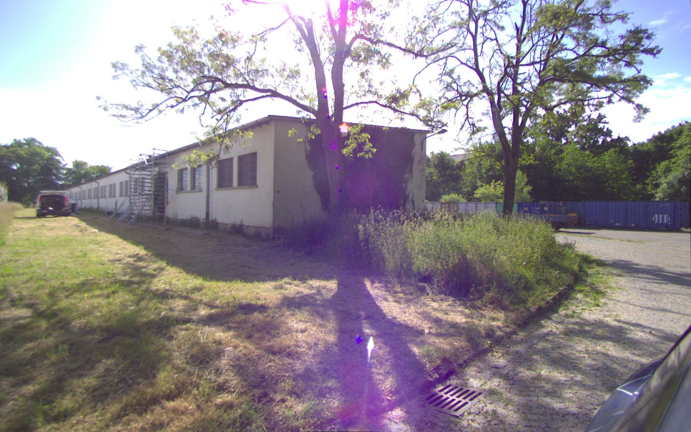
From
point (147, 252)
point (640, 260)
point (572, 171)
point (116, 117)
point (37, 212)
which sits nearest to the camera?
point (147, 252)

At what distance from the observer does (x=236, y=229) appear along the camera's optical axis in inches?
600

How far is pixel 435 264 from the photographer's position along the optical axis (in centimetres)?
701

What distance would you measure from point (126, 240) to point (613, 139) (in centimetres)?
9265

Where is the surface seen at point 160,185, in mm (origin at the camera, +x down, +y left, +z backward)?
(-1728, 12120, -24053)

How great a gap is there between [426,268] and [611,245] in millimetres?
14528

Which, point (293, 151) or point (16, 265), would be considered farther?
point (293, 151)

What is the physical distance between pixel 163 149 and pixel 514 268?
20768 mm

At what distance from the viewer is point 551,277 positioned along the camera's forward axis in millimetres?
7266

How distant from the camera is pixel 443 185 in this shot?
2647 inches

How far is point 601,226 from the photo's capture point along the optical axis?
34369mm

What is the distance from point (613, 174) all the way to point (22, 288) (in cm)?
6882

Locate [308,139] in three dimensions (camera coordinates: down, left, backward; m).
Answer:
(-2.81, 1.32, -14.51)

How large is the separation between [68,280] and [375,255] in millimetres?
5801

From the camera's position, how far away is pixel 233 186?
15.8 meters

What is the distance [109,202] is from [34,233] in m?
28.8

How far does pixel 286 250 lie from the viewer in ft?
36.0

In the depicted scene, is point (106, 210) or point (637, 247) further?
point (106, 210)

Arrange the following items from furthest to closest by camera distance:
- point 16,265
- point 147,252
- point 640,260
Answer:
point 640,260 → point 147,252 → point 16,265

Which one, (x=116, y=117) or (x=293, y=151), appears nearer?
(x=116, y=117)

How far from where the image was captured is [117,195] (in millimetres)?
35899

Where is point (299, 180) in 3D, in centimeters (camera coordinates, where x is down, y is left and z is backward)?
(-120, 165, -1431)

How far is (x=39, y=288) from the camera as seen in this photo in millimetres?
5314
